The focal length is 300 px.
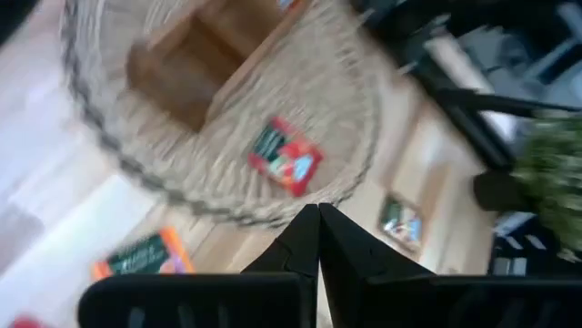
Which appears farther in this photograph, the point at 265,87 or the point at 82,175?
the point at 265,87

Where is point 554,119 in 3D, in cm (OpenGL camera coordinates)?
(35.4, 6.4, -39.5)

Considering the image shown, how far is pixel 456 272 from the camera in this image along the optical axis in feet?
1.43

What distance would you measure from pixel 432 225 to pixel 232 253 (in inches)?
11.99

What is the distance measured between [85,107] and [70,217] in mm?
92

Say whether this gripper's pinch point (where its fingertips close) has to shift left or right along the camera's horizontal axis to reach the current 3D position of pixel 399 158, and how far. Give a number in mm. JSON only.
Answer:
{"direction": "right", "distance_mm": 148}

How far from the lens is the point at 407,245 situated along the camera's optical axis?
39.6cm

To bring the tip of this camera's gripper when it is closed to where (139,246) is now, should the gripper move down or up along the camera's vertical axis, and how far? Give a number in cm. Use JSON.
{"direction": "down", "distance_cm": 4.8}

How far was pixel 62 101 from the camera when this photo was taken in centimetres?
24.4

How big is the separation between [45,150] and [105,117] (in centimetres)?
5.0

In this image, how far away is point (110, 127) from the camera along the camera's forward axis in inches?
10.02

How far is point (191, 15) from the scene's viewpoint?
0.27 m

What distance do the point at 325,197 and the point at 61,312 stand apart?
0.26m

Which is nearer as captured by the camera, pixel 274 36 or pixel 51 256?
pixel 51 256

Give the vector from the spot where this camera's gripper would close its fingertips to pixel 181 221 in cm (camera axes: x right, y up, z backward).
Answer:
(-11.2, -3.1, -15.9)

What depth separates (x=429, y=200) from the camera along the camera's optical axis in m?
0.44

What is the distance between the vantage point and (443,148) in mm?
494

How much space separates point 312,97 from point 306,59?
2.15 inches

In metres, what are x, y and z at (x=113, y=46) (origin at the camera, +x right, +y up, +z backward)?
(-0.167, 0.111, -0.271)

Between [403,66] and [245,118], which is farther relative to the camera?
[403,66]

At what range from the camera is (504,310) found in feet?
0.12

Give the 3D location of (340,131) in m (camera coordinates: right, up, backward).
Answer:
(0.062, 0.046, -0.386)

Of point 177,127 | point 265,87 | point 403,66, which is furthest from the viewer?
point 403,66

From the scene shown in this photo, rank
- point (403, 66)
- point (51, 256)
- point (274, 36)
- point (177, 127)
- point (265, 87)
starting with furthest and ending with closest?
point (403, 66) → point (265, 87) → point (274, 36) → point (177, 127) → point (51, 256)

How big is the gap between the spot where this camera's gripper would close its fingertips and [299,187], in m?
0.22

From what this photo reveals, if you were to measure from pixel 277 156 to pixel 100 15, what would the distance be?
215mm

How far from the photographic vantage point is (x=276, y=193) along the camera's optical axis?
0.32m
